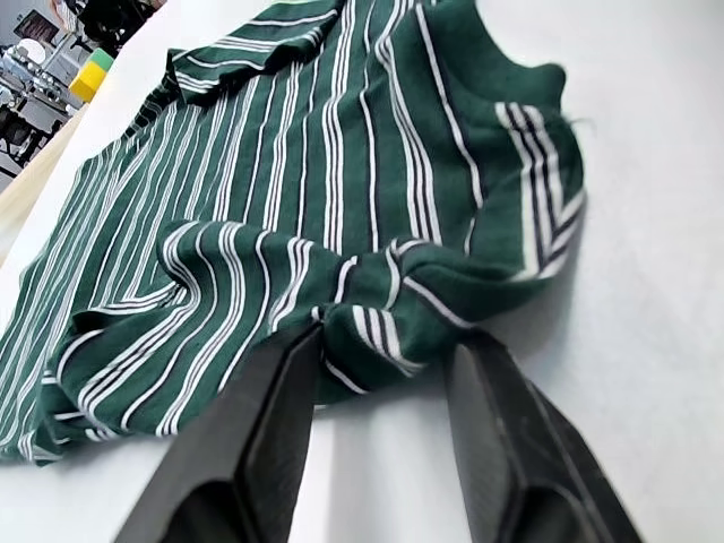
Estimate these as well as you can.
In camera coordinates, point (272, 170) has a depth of 176 millimeters.
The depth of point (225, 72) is 264 millimeters.
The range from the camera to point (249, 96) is 242 millimeters.
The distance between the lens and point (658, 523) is 67 millimeters.
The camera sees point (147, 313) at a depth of 164 millimeters.
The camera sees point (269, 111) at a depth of 216 millimeters.
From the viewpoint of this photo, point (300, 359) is 76 millimeters away.
